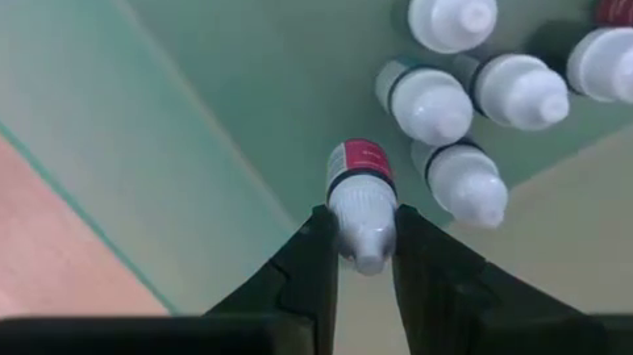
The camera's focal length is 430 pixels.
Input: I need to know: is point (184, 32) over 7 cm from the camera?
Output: yes
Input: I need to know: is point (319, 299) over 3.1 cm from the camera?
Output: yes
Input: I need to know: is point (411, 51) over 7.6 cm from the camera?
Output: yes
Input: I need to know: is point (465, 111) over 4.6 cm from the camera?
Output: yes
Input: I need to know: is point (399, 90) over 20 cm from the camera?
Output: no
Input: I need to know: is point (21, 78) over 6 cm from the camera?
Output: yes
